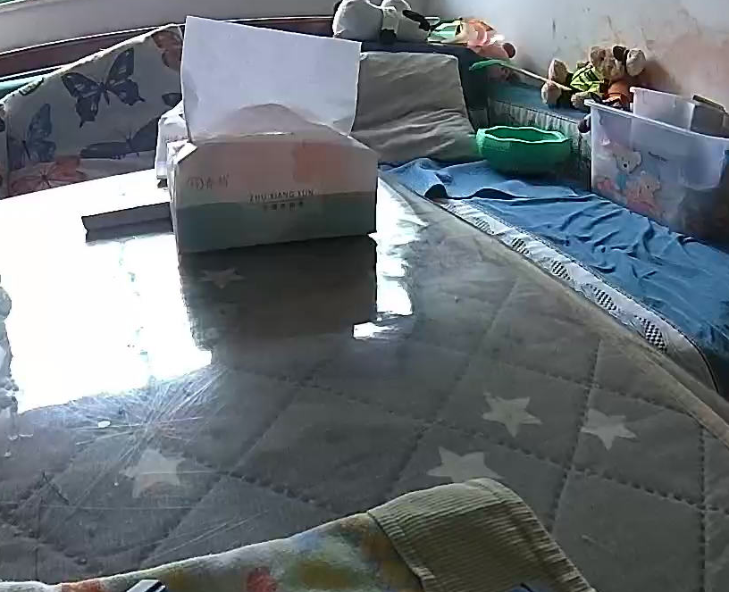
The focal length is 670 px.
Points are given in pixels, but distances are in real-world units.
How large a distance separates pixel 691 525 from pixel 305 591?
0.12 metres

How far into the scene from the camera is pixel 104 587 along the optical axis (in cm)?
15.2

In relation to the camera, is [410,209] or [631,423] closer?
[631,423]

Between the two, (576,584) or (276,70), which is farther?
(276,70)

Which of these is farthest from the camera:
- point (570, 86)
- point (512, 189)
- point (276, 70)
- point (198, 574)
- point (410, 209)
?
point (570, 86)

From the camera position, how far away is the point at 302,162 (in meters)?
0.38

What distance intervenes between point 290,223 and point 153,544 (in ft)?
0.78

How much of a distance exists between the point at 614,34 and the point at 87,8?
190.4 centimetres

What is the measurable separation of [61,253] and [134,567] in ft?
0.95

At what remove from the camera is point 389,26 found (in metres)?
2.13

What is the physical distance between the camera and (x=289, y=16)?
2598mm

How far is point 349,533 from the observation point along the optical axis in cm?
17.0

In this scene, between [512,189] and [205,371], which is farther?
[512,189]

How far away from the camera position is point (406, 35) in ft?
7.11

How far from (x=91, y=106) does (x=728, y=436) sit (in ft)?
6.04

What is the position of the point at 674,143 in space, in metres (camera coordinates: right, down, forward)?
(0.708, -0.383, 1.400)

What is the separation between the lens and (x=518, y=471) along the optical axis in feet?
0.68

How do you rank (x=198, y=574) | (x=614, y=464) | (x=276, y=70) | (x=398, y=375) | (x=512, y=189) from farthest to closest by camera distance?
(x=512, y=189), (x=276, y=70), (x=398, y=375), (x=614, y=464), (x=198, y=574)

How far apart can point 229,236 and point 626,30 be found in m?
1.84

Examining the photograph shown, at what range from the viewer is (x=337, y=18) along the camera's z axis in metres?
2.15

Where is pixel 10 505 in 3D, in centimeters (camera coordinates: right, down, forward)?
(-11.5, 6.3, 18.4)

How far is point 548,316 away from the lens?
31.2cm

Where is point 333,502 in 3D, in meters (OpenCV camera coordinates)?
(-0.009, 0.061, 0.192)
